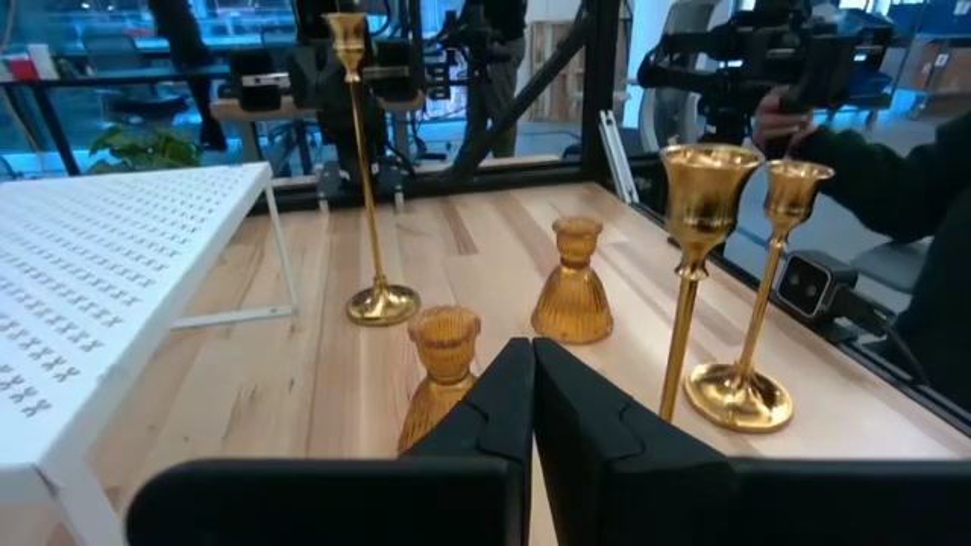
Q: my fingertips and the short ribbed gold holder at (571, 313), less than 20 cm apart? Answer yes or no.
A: no
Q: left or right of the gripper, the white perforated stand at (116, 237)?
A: left
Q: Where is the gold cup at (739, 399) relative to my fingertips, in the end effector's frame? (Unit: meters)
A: right: 0.17 m, down: 0.14 m, forward: 0.20 m
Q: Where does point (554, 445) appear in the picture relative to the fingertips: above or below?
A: below
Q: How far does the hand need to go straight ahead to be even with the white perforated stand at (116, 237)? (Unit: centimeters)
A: 18 cm
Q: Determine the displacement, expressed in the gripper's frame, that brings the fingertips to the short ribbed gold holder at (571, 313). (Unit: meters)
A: right: 0.06 m, down: 0.12 m, forward: 0.30 m
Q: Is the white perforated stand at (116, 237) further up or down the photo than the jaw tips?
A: up
